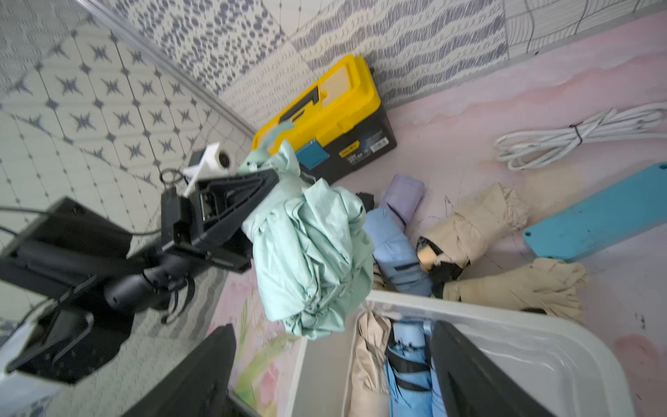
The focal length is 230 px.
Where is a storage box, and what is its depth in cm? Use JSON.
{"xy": [341, 135], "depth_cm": 49.8}
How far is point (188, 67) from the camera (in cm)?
73.1
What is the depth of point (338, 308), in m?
0.192
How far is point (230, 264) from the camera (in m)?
0.242
